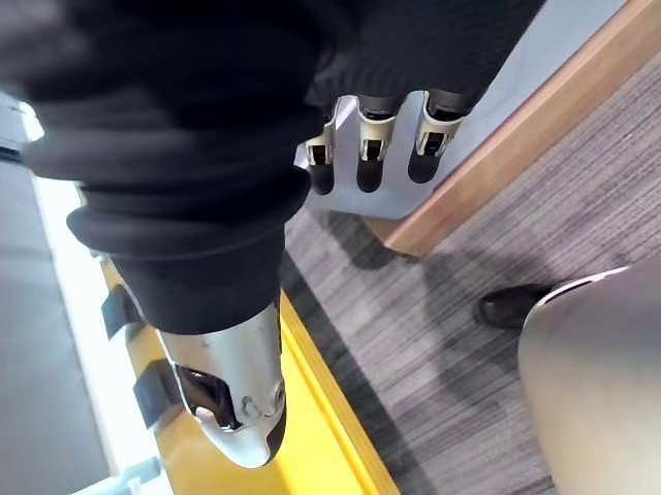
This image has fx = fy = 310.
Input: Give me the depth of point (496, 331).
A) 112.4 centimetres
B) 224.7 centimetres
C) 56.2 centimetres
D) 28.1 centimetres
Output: C
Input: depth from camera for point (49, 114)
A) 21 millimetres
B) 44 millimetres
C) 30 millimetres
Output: B
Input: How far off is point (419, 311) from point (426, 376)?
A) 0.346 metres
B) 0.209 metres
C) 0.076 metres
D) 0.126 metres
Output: D
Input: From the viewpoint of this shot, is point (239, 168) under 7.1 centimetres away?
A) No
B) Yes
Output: B
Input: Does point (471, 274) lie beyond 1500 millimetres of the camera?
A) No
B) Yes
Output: A
